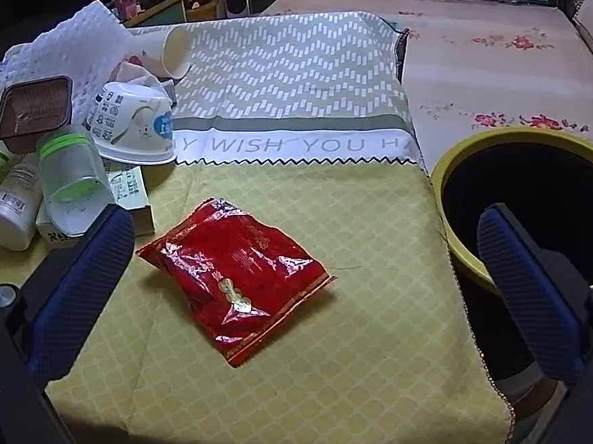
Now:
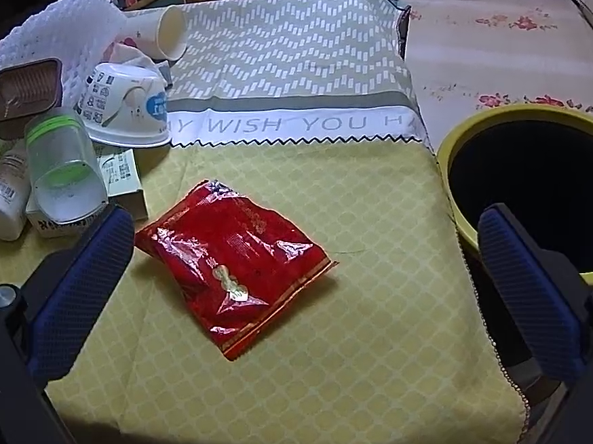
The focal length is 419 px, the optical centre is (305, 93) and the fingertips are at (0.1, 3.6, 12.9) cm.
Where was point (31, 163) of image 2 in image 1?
[42, 177]
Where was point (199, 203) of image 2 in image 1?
[205, 219]
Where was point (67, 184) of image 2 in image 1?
[78, 198]
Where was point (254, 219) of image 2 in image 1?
[258, 236]
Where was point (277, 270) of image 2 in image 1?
[278, 283]
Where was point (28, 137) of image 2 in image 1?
[40, 153]
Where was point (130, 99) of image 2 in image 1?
[139, 118]
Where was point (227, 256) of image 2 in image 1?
[232, 270]
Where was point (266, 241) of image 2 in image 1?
[269, 256]
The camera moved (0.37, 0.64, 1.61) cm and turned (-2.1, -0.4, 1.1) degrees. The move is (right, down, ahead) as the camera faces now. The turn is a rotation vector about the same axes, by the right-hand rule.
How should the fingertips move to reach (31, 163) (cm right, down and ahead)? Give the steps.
In image 1: (42, 177)
Lens distortion: too large to triangulate
Estimated depth ≈ 22.3 cm
Right of the camera ≈ -17.5 cm
Down from the camera ≈ 4.5 cm
From the fingertips = (right, down, depth) - fingertips = (-17.5, 4.5, 22.3) - (0.1, 3.6, 12.9) = (-17.6, 0.9, 9.4) cm
Would closing now pinch that exact spot? no
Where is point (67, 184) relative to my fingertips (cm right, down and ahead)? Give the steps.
In image 1: (78, 198)
Lens distortion: too large to triangulate
Estimated depth ≈ 22.5 cm
Right of the camera ≈ -14.7 cm
Down from the camera ≈ 5.6 cm
From the fingertips = (right, down, depth) - fingertips = (-14.7, 5.6, 22.5) - (0.1, 3.6, 12.9) = (-14.8, 2.0, 9.6) cm
Would closing now pinch that exact spot? no
